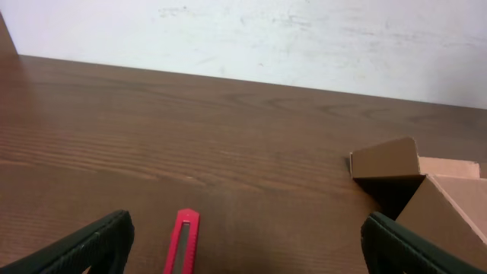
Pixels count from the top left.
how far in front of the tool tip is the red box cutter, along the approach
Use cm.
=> 9.0 cm.
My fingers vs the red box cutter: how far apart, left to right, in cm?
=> Left: 6.0 cm.
